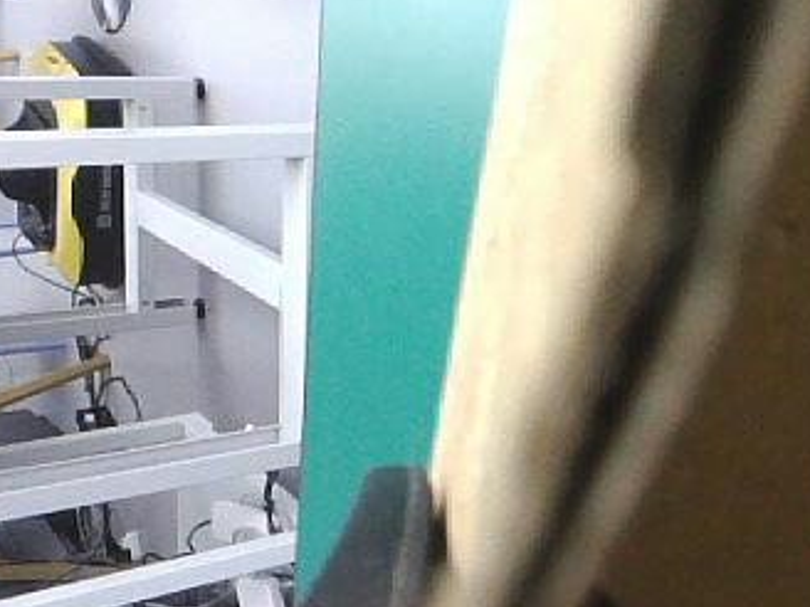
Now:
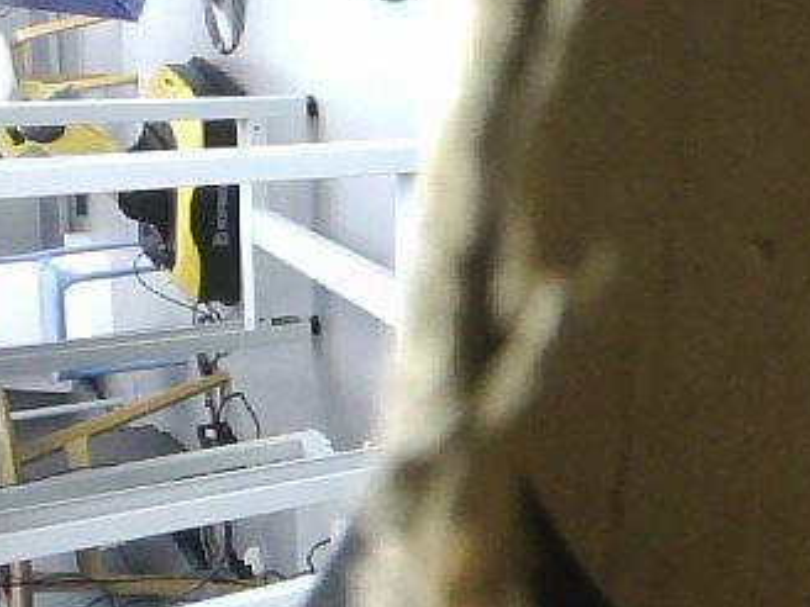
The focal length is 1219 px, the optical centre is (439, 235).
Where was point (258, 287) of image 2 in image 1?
[141, 270]
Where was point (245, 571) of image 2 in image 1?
[123, 554]
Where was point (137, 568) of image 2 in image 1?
[10, 552]
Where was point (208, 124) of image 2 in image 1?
[92, 104]
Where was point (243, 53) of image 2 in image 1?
[129, 32]
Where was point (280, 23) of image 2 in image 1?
[167, 3]
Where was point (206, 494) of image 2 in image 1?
[85, 475]
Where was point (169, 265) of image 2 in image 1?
[49, 246]
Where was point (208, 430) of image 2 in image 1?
[87, 414]
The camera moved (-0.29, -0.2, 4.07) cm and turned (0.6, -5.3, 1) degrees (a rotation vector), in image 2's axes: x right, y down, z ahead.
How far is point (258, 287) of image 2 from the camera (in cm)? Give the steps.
Match in image 1: (141, 270)
Lens distortion: small
Without the rotation = (141, 270) rotated by (-0.6, 5.3, -1) degrees = (259, 286)
Disparity in x = 259 - 258 = 1 px, too small to triangulate
Depth by eye ≈ 287.1 cm
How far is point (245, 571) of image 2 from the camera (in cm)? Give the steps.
Match in image 1: (123, 554)
Lens distortion: small
Without the rotation = (123, 554) rotated by (-0.6, 5.3, -1) degrees = (246, 566)
Disparity in y = 566 - 571 = -5 px, too small to triangulate
Depth by eye ≈ 321.6 cm
